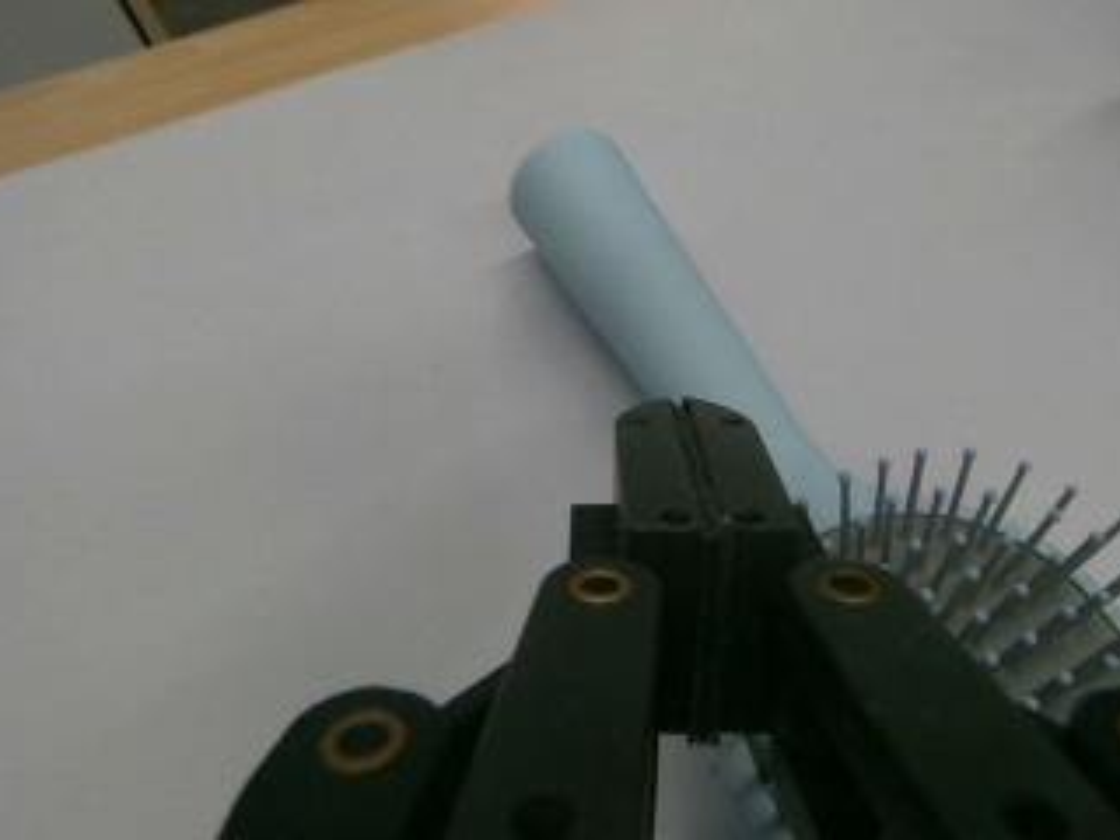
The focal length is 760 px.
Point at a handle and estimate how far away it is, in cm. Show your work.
Pixel: (638, 288)
Opposite edges: (627, 373), (722, 307)
Span in the image = √((722 − 627)² + (373 − 307)²) = 116 px
Real span ≈ 2.5 cm
Distance = focal length × real span ÷ span in the image = 760 × 2.5 ÷ 116 = 16.4 cm
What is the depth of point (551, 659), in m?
0.062
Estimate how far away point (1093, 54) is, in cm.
23.5
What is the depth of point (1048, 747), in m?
0.052
